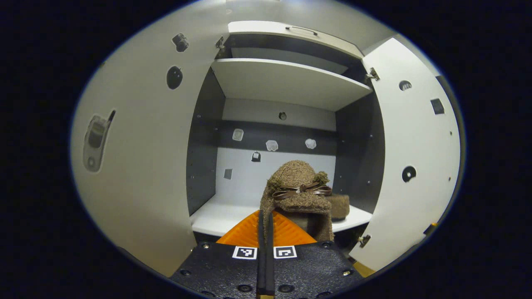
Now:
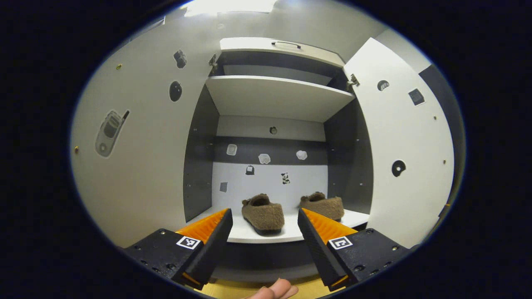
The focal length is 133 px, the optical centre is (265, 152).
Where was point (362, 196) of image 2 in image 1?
[368, 195]
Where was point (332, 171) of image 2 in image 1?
[340, 163]
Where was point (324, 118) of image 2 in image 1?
[337, 107]
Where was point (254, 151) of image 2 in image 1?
[261, 137]
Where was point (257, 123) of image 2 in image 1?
[265, 108]
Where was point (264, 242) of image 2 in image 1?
hidden
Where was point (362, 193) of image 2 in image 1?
[369, 191]
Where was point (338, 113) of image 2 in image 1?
[352, 104]
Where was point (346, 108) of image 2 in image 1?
[362, 100]
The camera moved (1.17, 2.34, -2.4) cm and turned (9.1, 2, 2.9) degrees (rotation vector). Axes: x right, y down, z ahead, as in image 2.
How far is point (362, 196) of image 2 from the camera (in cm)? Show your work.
Match in image 1: (368, 195)
Lens distortion: too large to triangulate
Depth ≈ 30.6 cm
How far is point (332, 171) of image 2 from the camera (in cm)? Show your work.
Match in image 1: (340, 163)
Lens distortion: too large to triangulate
Depth ≈ 49.4 cm
